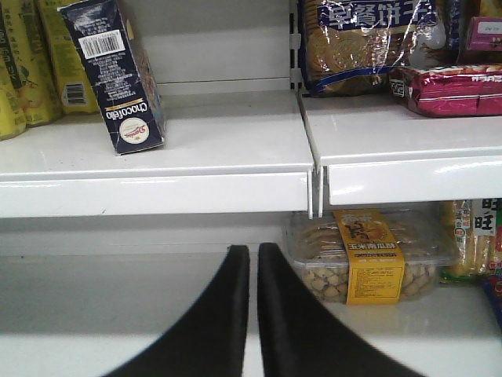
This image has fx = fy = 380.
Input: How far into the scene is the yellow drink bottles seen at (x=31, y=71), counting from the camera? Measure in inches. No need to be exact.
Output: Maybe 18 inches.
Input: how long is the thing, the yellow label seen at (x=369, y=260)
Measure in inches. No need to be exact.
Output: 6 inches.
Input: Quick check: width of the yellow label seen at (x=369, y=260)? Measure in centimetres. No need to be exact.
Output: It's about 7 centimetres across.
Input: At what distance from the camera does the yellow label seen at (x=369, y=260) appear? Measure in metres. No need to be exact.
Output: It's roughly 0.52 metres from the lens.
